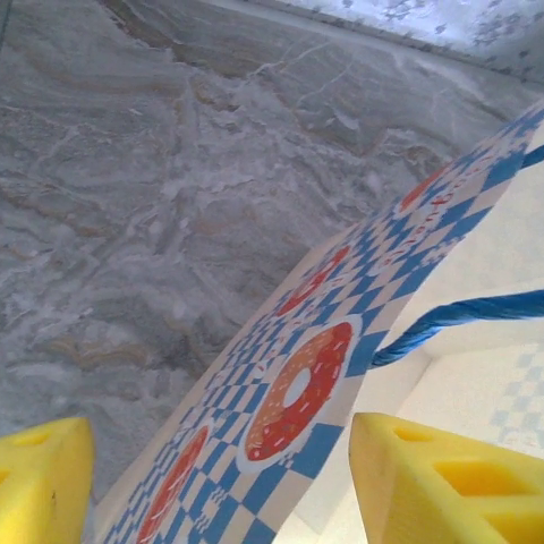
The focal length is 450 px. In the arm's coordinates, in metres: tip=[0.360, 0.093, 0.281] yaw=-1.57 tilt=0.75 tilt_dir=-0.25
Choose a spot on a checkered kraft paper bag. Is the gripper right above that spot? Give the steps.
Checkered kraft paper bag: pixel (246, 442)
Where the gripper would land: (142, 411)
Offset right in the image ≈ 0.017 m
Offset up in the image ≈ -0.004 m
Image right, in the arm's axes = (cos(yaw), sin(yaw)) = (cos(-1.57), sin(-1.57)) = (0.001, -1.000)
Image up, in the arm's axes = (-sin(yaw), cos(yaw)) = (1.000, 0.001)
Move = offset right × image right + offset up × image up = 0.017 × (0.001, -1.000) + (-0.004) × (1.000, 0.001) = (-0.004, -0.017) m
Target = tip + move = (0.360, 0.093) + (-0.004, -0.017) = (0.356, 0.076) m
Distance to move = √((-0.004)² + (-0.017)²) = 0.017 m
Lined up (within 0.02 m)? 0.017 < 0.02, so yes
